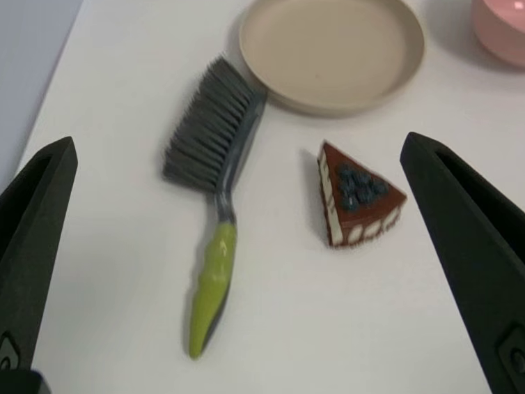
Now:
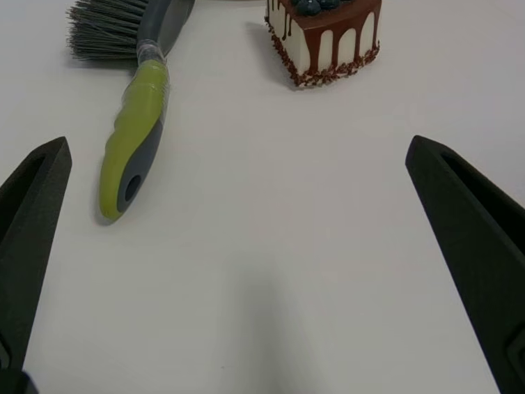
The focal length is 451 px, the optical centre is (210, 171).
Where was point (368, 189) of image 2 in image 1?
[360, 361]
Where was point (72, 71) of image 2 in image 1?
[160, 186]
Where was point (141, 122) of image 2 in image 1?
[217, 287]
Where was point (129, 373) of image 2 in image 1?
out of view
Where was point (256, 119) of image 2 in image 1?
[296, 274]
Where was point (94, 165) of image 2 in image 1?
[181, 298]
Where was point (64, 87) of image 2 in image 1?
[156, 204]
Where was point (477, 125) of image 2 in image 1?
[450, 314]
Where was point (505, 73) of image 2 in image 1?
hidden
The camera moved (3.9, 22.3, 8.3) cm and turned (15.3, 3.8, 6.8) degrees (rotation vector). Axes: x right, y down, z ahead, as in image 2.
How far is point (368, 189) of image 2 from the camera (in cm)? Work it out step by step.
Same point in image 1: (360, 361)
Lens distortion: small
Without the rotation = (360, 361) rotated by (-15.3, -3.8, -6.8) degrees = (381, 496)
Shift in y = 496 - 189 = 307 px
Pixels from centre = 496 - 171 = 325 px
Depth = (focal length · move down - pixels from centre · move ahead) / shift = (451 · 22.3 - 325 · 8.3) / 307 = (10057.3 - 2697.5) / 307 = 7359.8 / 307 = 24.0 cm
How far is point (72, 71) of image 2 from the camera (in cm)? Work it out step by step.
Same point in image 1: (160, 186)
Lens distortion: small
Without the rotation = (160, 186) rotated by (-15.3, -3.8, -6.8) degrees = (136, 319)
Shift in y = 319 - 71 = 248 px
Pixels from centre = 319 - 171 = 148 px
Depth = (focal length · move down - pixels from centre · move ahead) / shift = (451 · 22.3 - 148 · 8.3) / 248 = (10057.3 - 1228.4) / 248 = 8828.9 / 248 = 35.6 cm
